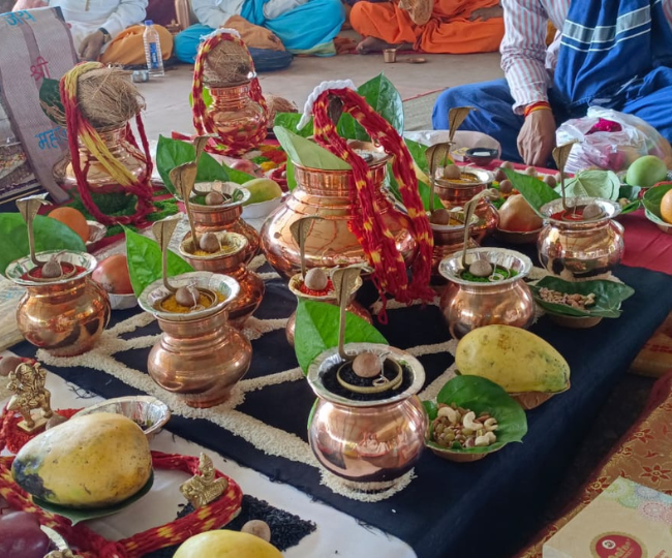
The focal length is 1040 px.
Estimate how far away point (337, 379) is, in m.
0.898
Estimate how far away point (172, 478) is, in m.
0.948
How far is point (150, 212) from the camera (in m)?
1.552
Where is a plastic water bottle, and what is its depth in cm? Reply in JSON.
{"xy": [153, 50], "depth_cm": 451.0}
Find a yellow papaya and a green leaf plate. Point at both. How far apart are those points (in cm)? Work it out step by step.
Yellow papaya: at (86, 462), depth ≈ 86.1 cm
Green leaf plate: at (95, 512), depth ≈ 87.1 cm
Gap across the image ≈ 4.4 cm
Depth gap = 87.1 - 86.1 = 1.0 cm
Distance = √(gap across the image² + depth gap²) = √(4.4² + 1.0²) = 4.5 cm
